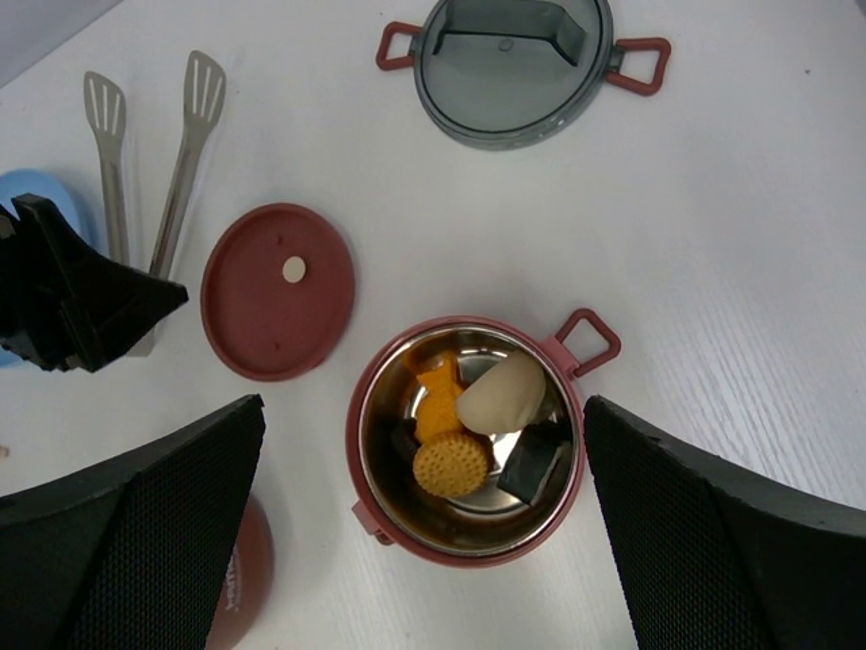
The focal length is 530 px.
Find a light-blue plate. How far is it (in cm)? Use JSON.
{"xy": [19, 182], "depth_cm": 53.2}
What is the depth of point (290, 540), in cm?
40.8
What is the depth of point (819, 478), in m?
0.299
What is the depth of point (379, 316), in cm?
40.3
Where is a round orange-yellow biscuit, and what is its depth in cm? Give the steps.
Location: (449, 466)
Edge pixels: (419, 481), (483, 449)
Size in pixels = √((483 - 419)² + (481 - 449)²) = 72 px
Real size ≈ 4.7 cm
Distance = focal length × real size / size in pixels = 530 × 4.7 / 72 = 34.6 cm
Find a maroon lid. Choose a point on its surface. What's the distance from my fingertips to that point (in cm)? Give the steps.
Where the fingertips would meet: pixel (419, 401), depth ≈ 14.9 cm
Maroon lid: pixel (278, 287), depth ≈ 43.5 cm
Ahead = object depth - fingertip depth = 43.5 - 14.9 = 28.6 cm
Right of the fingertips ≈ -12.3 cm
Down from the fingertips ≈ -5.4 cm
Straight-line distance = √(ahead² + right² + down²) = √(28.6² + (-12.3)² + (-5.4)²) = 31.6 cm
